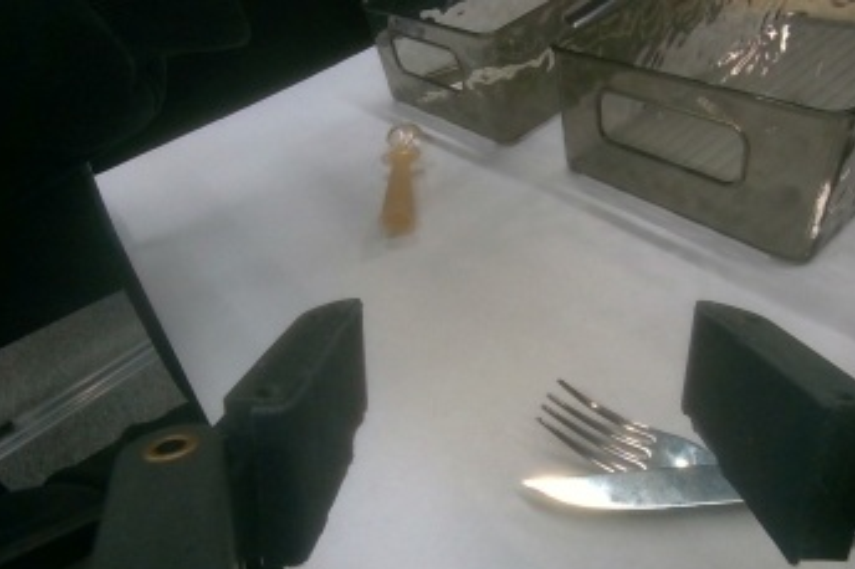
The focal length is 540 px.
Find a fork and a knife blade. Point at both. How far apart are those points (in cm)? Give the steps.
Fork: pixel (617, 443), depth ≈ 20.4 cm
Knife blade: pixel (654, 490), depth ≈ 18.6 cm
Difference in the image plane ≈ 1.4 cm
Depth difference = 20.4 − 18.6 = 1.8 cm
Distance = √(difference in the image plane² + depth difference²) = √(1.4² + 1.8²) = 2.3 cm
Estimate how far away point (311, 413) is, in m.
0.074
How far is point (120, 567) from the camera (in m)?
0.048
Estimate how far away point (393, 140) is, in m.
0.399
